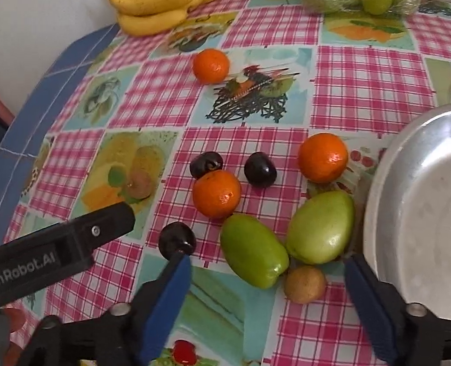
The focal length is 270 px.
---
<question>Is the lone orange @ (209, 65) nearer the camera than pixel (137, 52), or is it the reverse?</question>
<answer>the lone orange @ (209, 65)</answer>
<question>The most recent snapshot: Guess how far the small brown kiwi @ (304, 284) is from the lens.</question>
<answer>~144 millimetres</answer>
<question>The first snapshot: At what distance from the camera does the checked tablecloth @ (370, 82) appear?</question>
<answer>~220 millimetres</answer>
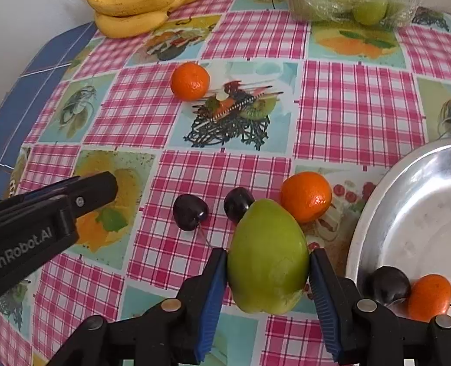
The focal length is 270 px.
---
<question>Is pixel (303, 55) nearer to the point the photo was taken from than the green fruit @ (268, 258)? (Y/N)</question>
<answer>N</answer>
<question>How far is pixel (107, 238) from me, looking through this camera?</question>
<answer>~230 millimetres</answer>
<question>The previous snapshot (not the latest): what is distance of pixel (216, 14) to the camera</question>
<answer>~379 millimetres</answer>
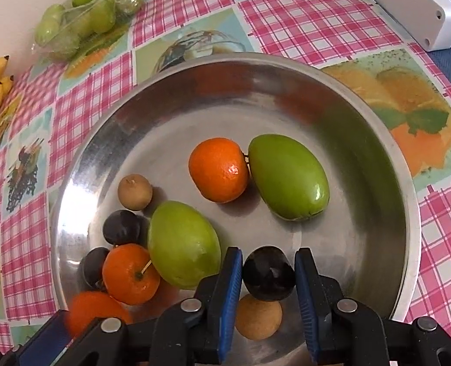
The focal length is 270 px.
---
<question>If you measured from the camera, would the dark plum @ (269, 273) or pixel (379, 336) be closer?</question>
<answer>pixel (379, 336)</answer>
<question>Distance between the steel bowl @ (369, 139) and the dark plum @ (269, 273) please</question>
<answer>~86 millimetres</answer>
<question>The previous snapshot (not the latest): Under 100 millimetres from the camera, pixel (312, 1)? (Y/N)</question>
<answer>N</answer>
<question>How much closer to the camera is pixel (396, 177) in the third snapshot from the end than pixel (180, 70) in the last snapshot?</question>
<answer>24 millimetres</answer>
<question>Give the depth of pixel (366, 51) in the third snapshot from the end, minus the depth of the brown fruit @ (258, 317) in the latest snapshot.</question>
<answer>119 millimetres</answer>
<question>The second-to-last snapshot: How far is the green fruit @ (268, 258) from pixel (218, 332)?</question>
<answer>~108 millimetres</answer>
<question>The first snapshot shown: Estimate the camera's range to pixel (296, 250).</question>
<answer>~151 millimetres</answer>
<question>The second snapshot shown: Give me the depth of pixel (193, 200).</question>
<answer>~203 millimetres</answer>
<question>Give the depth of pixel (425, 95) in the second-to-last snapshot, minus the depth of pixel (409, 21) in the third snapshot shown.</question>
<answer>41 millimetres</answer>
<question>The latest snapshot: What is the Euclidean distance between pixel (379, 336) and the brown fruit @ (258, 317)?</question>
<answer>~74 millimetres</answer>
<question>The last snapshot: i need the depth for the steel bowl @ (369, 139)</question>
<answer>~126 millimetres</answer>
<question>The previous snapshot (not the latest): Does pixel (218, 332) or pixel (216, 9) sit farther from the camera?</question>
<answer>pixel (216, 9)</answer>
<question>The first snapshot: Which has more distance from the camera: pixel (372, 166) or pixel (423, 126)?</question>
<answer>pixel (372, 166)</answer>
